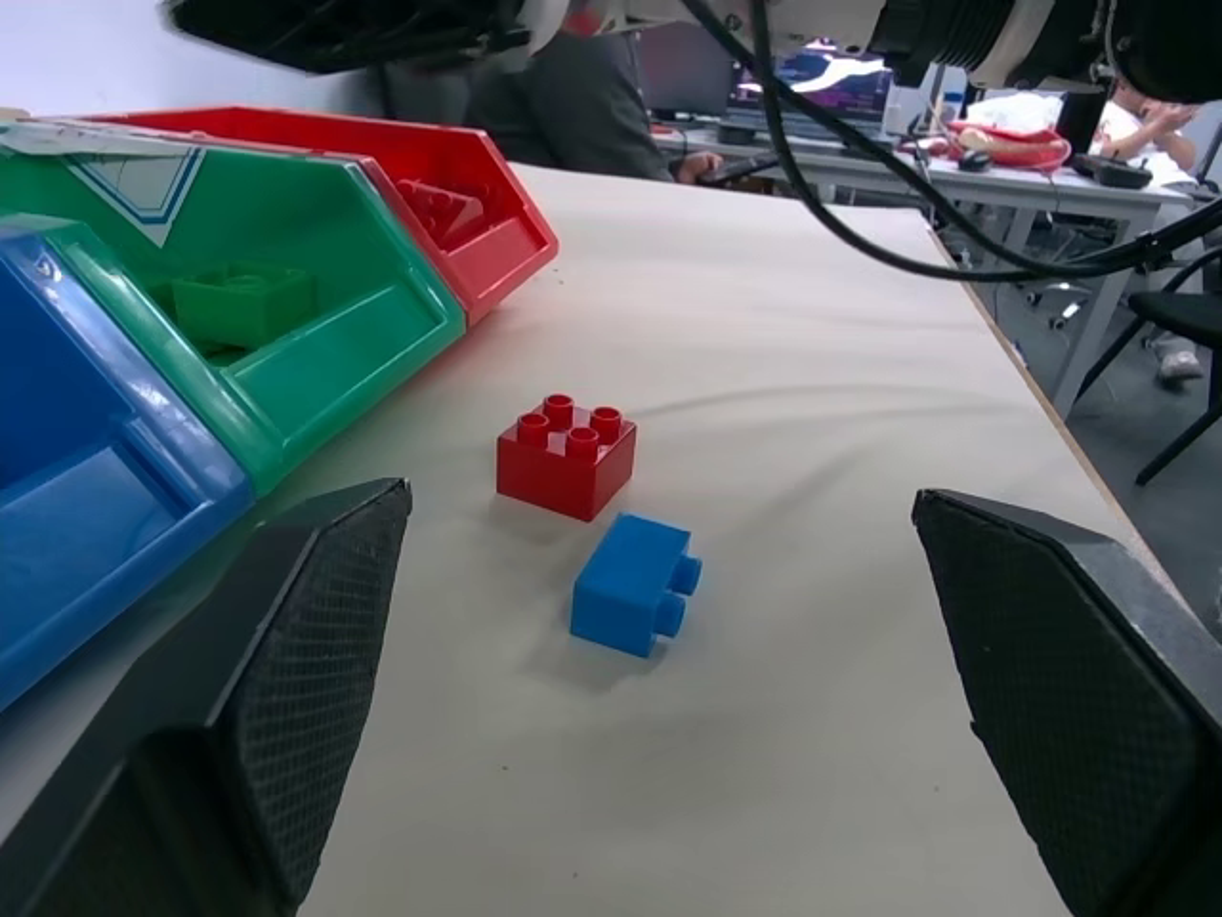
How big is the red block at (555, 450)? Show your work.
Physical span ≈ 4.1 cm
Endpoints: (502, 433), (631, 474)
Apparent span = √((631 − 502)² + (474 − 433)²) = 135 px
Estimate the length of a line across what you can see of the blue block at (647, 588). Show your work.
Physical span ≈ 2.4 cm
Endpoints: (584, 567), (684, 601)
Apparent span = √((684 − 584)² + (601 − 567)²) = 106 px
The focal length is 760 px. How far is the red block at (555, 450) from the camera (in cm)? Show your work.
Depth = focal length × physical span ÷ apparent span = 760 × 4.1 ÷ 135 = 23.1 cm
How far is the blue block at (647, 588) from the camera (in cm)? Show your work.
Depth = focal length × physical span ÷ apparent span = 760 × 2.4 ÷ 106 = 17.2 cm
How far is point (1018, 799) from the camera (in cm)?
7.6
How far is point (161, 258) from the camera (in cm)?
26.5
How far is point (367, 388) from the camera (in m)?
0.207
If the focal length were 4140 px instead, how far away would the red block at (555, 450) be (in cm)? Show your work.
Depth = focal length × physical span ÷ apparent span = 4140 × 4.1 ÷ 135 = 125.7 cm
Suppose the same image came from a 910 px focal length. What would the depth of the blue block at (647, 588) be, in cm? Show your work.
Depth = focal length × physical span ÷ apparent span = 910 × 2.4 ÷ 106 = 20.6 cm
